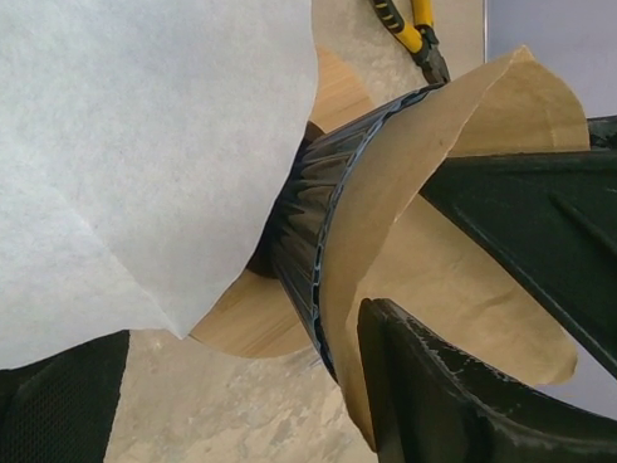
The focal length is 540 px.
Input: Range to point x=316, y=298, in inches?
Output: 5 in.
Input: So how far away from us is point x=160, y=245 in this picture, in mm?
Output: 98 mm.
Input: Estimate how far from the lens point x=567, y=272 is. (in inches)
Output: 5 in.
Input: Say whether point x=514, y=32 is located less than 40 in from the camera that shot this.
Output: Yes.
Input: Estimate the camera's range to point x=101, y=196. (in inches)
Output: 4 in.
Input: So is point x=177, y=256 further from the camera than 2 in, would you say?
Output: Yes.
